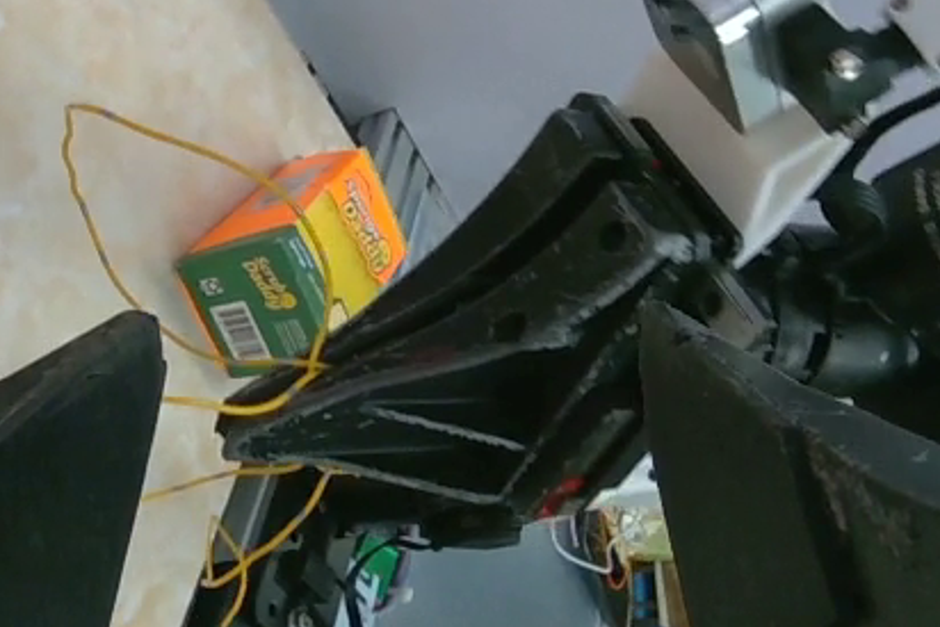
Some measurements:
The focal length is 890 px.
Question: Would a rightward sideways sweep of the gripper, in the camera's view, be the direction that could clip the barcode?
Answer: no

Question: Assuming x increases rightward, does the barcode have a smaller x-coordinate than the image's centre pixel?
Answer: yes

